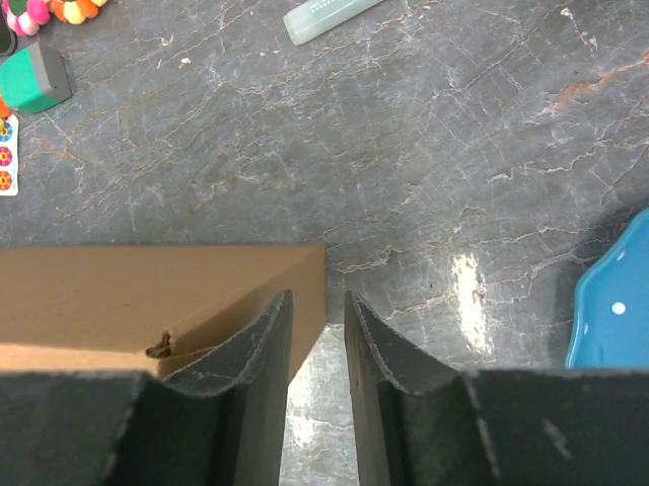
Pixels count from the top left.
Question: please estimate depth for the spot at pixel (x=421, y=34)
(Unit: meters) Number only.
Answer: 0.266

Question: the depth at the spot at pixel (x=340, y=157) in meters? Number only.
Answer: 0.280

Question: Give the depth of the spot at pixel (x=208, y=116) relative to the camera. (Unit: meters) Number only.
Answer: 0.303

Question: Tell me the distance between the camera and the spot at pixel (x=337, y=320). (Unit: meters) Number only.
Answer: 0.281

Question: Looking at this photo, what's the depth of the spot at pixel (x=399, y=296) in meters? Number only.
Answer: 0.271

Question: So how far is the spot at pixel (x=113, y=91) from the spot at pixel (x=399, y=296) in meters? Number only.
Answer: 0.282

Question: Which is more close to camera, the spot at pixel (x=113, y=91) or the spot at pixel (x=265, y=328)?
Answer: spot at pixel (x=265, y=328)

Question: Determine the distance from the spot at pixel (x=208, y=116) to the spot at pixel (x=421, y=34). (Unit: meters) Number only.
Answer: 0.165

